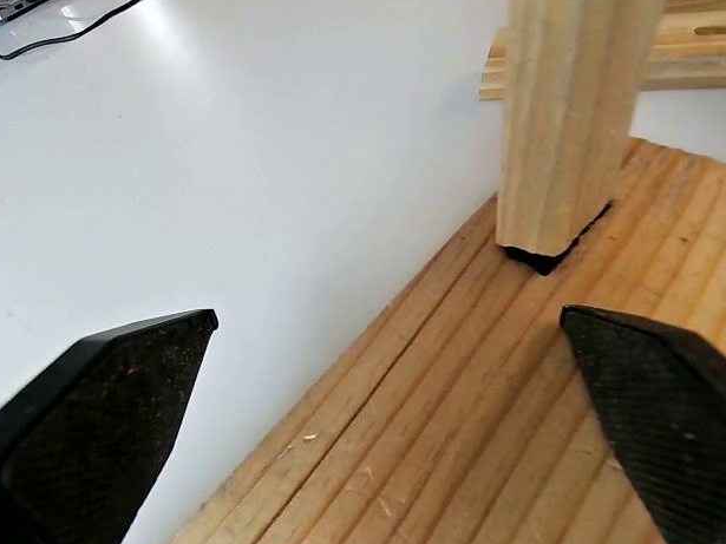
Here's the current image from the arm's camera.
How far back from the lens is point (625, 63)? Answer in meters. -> approx. 0.078 m
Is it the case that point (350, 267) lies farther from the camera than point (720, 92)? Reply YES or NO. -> NO
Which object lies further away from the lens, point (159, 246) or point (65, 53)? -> point (65, 53)
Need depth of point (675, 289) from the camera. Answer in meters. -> approx. 0.096 m
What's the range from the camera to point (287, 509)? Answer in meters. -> approx. 0.085 m
